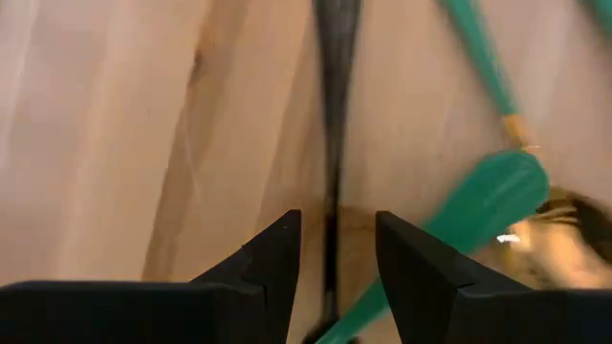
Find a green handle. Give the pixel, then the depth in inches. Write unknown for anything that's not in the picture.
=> column 483, row 195, 4 inches
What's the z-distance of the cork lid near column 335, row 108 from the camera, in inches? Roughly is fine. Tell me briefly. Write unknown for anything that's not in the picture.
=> unknown
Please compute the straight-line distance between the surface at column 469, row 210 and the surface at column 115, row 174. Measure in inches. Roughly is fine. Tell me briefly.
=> Just about 6 inches.
